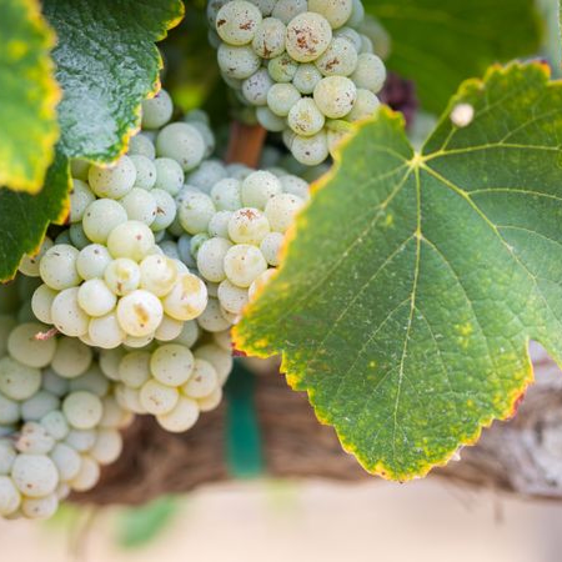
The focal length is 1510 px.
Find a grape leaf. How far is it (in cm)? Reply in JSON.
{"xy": [1, 235], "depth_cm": 43.8}
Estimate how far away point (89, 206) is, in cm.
43.8
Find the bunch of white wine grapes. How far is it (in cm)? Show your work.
Position in the image: (33, 421)
Opposite edges: (10, 516), (55, 336)
Size in pixels = √((55 − 10)² + (516 − 336)²) = 186 px
True size ≈ 6.1 cm
Distance = focal length × true size / size in pixels = 1510 × 6.1 / 186 = 49.5 cm
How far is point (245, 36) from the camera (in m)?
0.455
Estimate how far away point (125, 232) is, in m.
0.430
